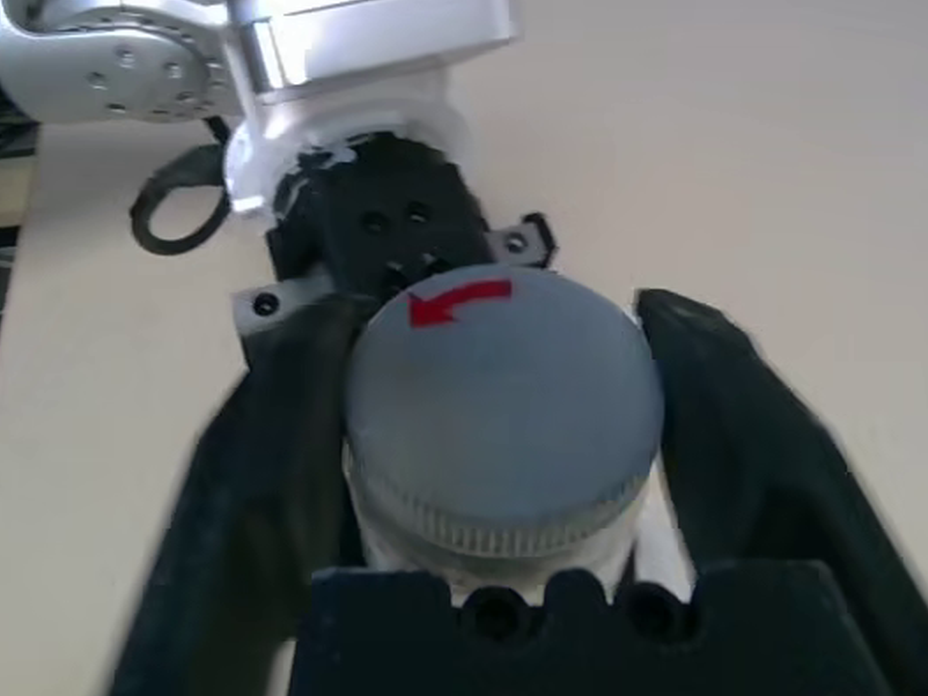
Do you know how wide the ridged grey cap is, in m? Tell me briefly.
Best guess: 0.045m.

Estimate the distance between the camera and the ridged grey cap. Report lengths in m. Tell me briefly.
Around 0.098m.

